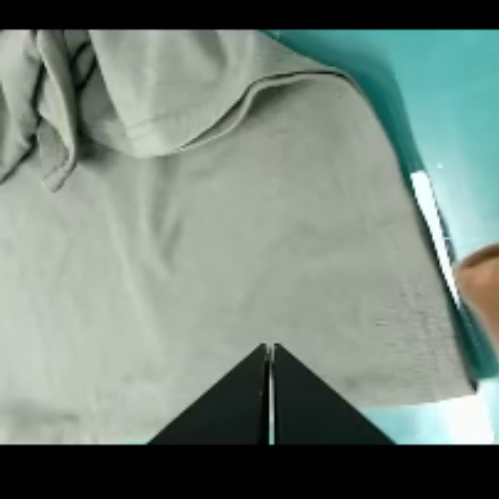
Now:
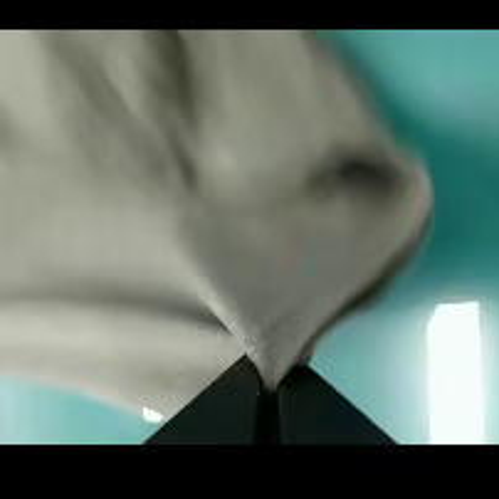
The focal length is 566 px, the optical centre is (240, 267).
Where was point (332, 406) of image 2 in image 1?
on the gripper
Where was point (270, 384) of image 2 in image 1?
on the gripper
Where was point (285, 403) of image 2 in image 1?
on the gripper
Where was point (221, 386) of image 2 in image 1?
on the gripper
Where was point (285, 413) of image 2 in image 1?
on the gripper
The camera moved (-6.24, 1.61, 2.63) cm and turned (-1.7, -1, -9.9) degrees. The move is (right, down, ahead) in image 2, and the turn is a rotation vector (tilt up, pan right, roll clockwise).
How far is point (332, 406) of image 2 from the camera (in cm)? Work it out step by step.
Match in image 1: it moves with the camera, so can't triangulate
Estimated depth ≈ 12.2 cm
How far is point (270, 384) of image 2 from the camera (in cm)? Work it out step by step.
Match in image 1: it moves with the camera, so can't triangulate
Estimated depth ≈ 14.6 cm
